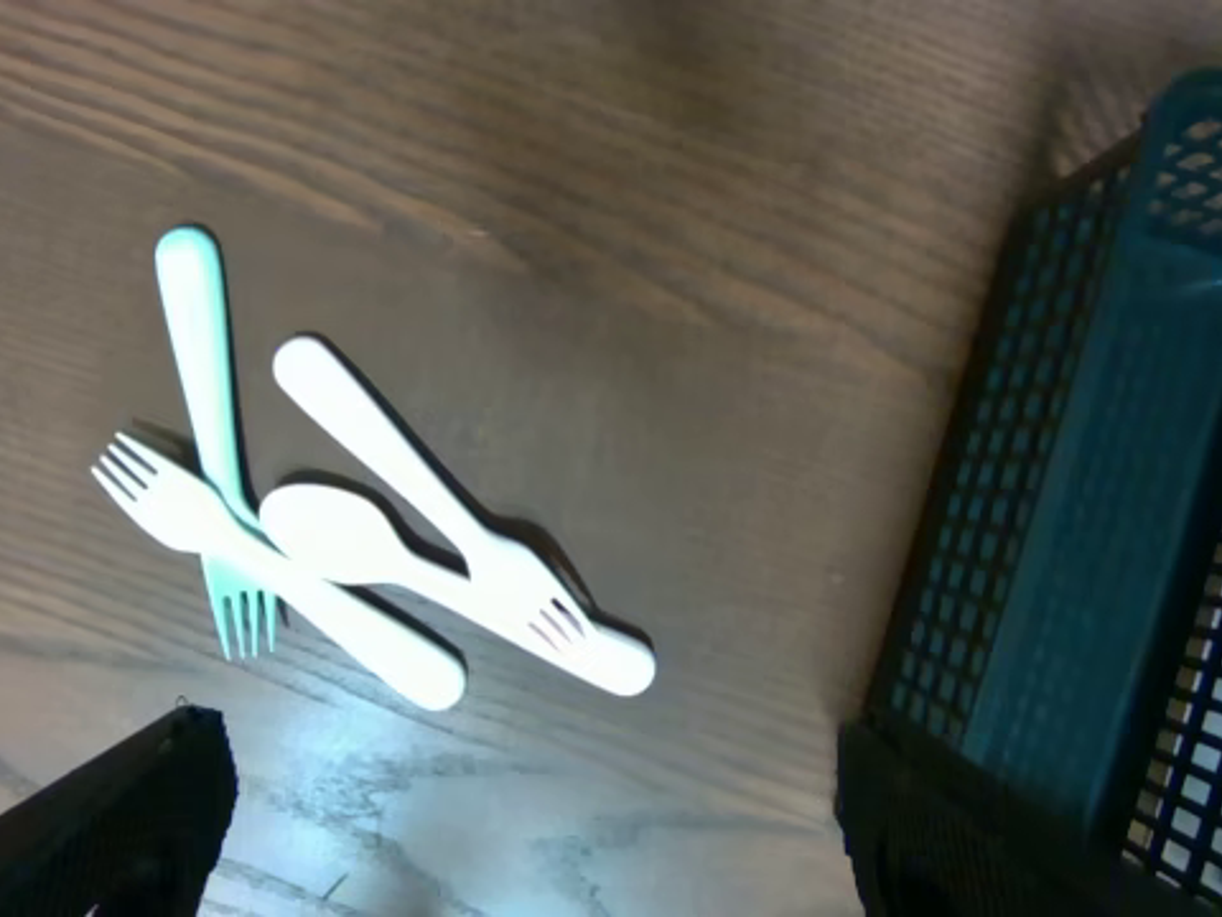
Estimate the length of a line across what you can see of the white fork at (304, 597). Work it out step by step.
Real span ~ 16.0 cm
Opposite edges: (102, 457), (456, 702)
Span in pixels = sqrt((456 - 102)**2 + (702 - 457)**2) = 431 px
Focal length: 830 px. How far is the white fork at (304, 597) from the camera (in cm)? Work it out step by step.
Distance = focal length * real span / span in pixels = 830 * 16.0 / 431 = 30.8 cm
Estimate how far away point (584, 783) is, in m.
0.323
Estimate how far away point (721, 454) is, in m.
0.323
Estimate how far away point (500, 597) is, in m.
0.306
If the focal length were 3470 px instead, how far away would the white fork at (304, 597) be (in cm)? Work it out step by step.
Distance = focal length * real span / span in pixels = 3470 * 16.0 / 431 = 128.8 cm
